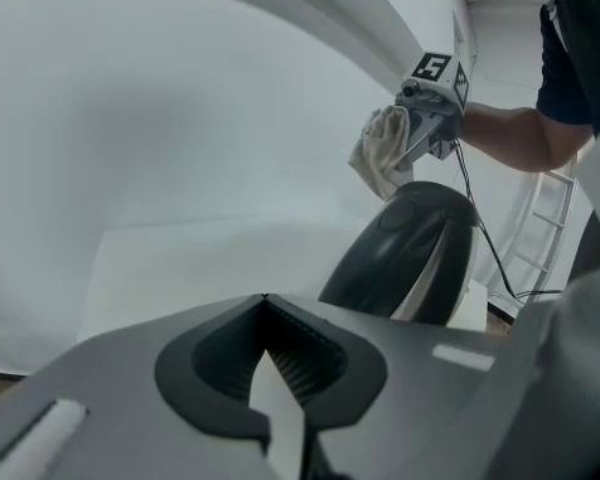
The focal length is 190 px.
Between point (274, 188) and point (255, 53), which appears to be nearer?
point (255, 53)

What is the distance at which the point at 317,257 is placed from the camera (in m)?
0.429

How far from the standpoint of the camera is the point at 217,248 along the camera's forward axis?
0.364 metres

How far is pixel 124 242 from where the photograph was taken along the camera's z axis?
11.30 inches

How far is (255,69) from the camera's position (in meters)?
0.312

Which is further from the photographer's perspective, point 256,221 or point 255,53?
point 256,221

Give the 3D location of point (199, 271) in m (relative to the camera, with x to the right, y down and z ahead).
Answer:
(-0.168, 0.059, 0.299)

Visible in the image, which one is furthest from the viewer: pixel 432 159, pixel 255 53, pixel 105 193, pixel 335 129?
pixel 432 159

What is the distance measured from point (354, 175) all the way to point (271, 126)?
1.457ft

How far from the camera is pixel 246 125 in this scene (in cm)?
37.4

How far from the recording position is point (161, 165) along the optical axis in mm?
304

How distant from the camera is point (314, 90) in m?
0.432

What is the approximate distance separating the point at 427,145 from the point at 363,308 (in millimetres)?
233

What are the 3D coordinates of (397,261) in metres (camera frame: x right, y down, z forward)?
(0.068, 0.016, 0.131)

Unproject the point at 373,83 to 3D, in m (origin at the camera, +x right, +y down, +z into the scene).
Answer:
(0.304, -0.570, 0.563)

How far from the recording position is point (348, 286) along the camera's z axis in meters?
0.135

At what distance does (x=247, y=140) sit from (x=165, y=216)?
0.264 meters

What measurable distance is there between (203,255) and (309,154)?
1.359 feet

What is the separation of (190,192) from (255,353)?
1.274ft

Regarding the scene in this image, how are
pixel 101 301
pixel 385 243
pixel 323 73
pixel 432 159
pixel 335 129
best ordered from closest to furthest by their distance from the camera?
pixel 385 243
pixel 101 301
pixel 323 73
pixel 335 129
pixel 432 159

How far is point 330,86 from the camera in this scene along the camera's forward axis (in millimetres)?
458

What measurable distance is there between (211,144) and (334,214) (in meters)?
0.488
